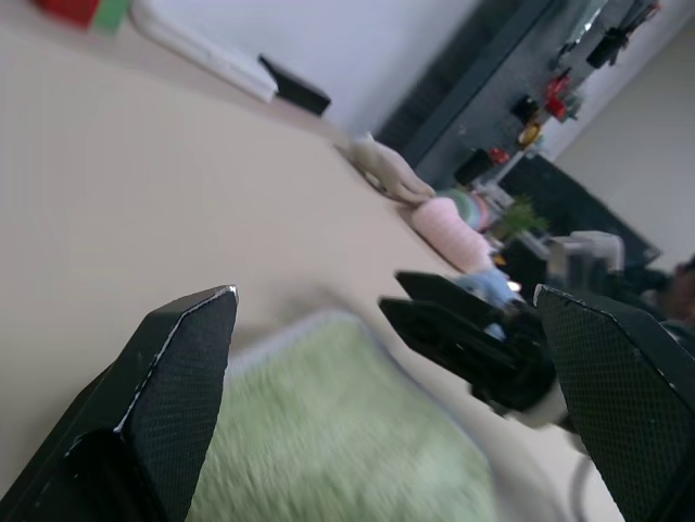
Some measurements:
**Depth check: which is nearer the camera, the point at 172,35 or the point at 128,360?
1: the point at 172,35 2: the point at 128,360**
2

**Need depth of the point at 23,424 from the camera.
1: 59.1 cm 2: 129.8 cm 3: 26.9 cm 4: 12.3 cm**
4

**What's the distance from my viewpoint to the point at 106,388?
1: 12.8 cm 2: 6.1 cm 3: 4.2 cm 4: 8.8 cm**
2

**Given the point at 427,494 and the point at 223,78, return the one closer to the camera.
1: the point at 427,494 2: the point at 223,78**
1

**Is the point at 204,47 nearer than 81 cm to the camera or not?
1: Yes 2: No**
1

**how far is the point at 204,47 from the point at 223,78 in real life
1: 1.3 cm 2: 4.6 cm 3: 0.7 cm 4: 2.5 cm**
2

